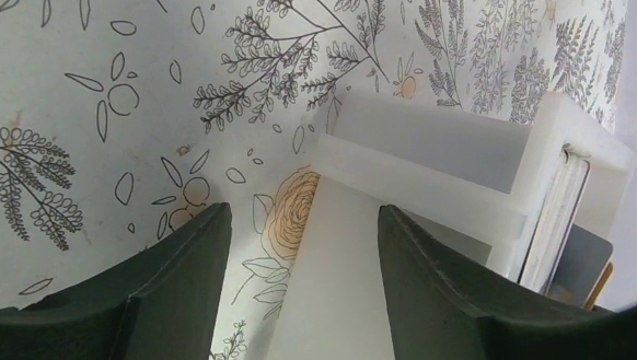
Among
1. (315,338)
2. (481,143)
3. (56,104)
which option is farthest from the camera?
(315,338)

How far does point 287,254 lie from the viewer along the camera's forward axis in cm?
18.0

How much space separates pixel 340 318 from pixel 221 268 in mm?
53

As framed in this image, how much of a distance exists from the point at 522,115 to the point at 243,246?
0.727ft

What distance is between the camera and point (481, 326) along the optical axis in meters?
0.06

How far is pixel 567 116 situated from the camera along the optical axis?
4.86 inches

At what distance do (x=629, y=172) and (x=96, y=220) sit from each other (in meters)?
0.21

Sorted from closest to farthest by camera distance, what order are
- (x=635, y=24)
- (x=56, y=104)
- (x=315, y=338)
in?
(x=56, y=104), (x=315, y=338), (x=635, y=24)

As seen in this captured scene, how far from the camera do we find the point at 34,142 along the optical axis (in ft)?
0.35

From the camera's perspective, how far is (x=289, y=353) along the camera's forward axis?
183mm

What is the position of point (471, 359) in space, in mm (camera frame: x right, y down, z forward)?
(22, 25, 68)

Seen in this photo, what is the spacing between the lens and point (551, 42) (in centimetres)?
30.1

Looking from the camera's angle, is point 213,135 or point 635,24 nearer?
point 213,135

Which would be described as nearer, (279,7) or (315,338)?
(279,7)

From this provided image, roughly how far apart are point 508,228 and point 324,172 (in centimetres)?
6.6

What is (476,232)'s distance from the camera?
128 millimetres

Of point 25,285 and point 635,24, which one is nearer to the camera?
point 25,285

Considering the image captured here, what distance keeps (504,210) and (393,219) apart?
0.03 meters

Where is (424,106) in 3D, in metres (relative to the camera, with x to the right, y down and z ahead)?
(0.035, -0.024, 0.154)

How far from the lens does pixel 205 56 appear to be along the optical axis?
12.9cm

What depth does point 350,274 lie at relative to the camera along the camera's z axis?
169 millimetres

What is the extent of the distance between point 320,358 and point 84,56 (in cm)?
12.9

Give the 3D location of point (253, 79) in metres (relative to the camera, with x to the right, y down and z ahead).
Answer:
(-0.020, -0.031, 0.143)
